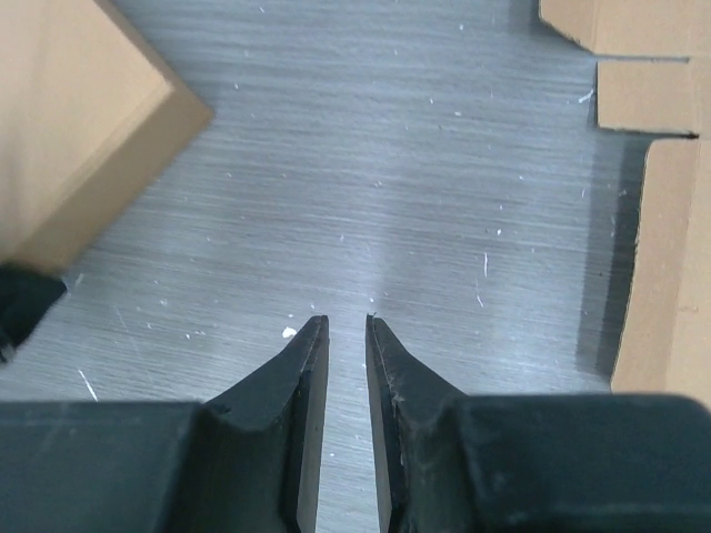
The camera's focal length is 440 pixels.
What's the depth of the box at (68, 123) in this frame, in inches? 11.4 in
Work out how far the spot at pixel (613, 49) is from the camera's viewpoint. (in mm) 300 mm
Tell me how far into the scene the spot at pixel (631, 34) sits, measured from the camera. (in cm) 29.9 cm
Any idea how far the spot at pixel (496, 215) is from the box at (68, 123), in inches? 11.8 in
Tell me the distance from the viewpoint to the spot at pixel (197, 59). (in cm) 34.7 cm
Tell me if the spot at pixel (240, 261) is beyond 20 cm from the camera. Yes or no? Yes
